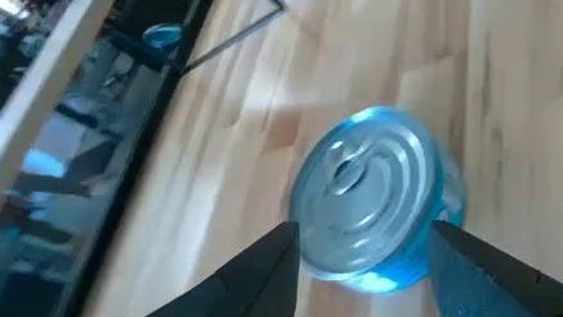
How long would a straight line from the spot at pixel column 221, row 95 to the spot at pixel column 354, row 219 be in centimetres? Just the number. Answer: 29.5
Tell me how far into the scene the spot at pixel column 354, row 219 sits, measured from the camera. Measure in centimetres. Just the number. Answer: 18.2
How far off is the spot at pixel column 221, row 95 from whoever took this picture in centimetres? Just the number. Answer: 44.6
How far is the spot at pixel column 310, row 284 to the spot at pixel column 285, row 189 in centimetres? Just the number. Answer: 7.7
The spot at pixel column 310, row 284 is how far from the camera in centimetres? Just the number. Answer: 22.7
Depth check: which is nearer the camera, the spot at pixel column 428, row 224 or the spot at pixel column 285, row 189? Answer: spot at pixel column 428, row 224
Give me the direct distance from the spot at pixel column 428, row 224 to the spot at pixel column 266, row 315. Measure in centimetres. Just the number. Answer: 10.8
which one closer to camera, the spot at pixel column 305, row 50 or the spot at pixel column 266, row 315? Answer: spot at pixel column 266, row 315
